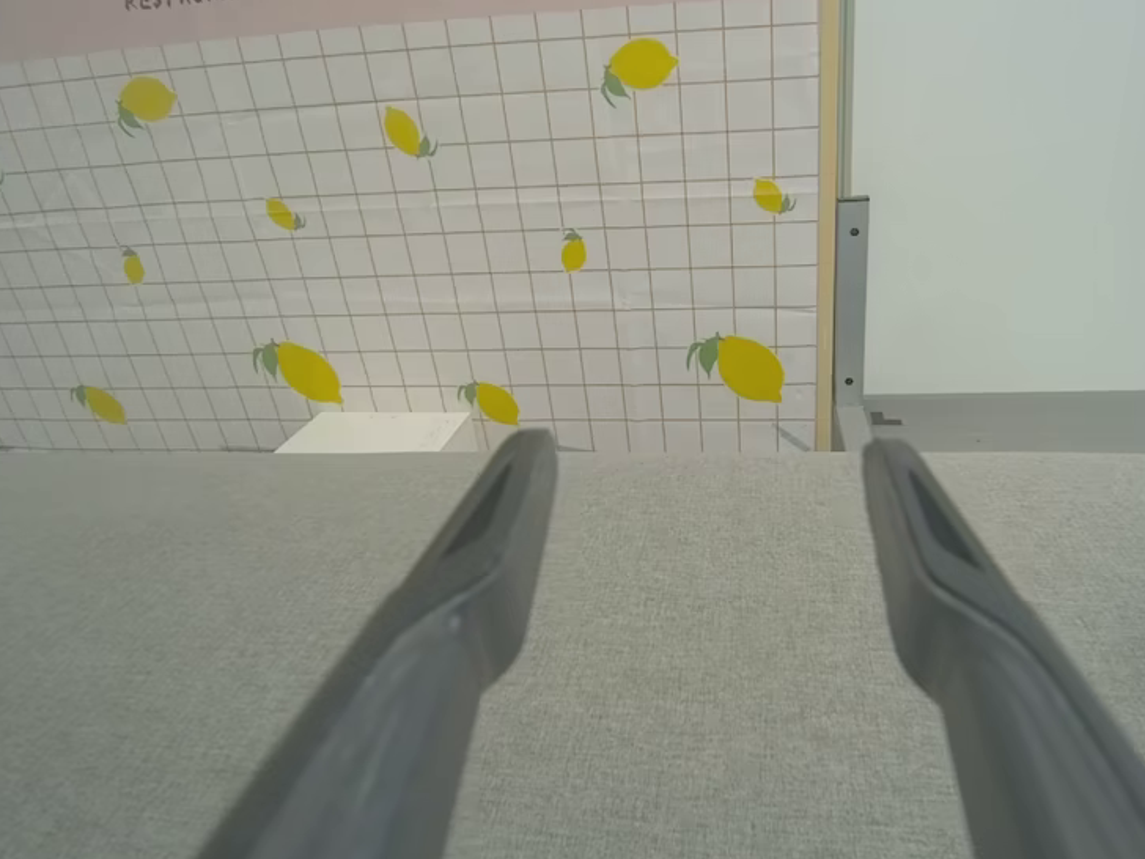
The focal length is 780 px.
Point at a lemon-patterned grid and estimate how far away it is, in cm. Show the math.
Location: (327, 243)
Opposite edges: (325, 30), (351, 408)
Size in pixels = √((351 - 325)² + (408 - 30)²) = 379 px
Actual size ≈ 46.5 cm
Depth = focal length · actual size / size in pixels = 780 · 46.5 / 379 = 95.7 cm
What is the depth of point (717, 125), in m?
0.83
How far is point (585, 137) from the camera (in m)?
0.86
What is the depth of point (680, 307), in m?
0.93
